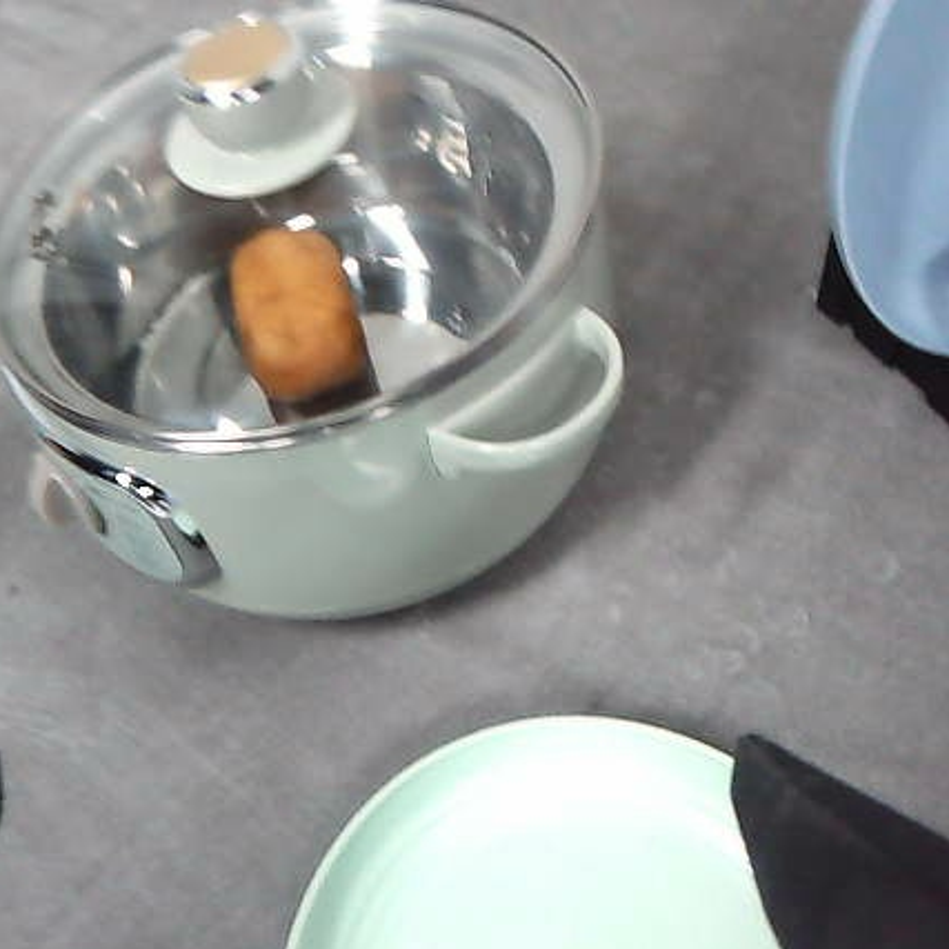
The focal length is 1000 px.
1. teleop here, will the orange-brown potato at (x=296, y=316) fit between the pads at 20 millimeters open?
No.
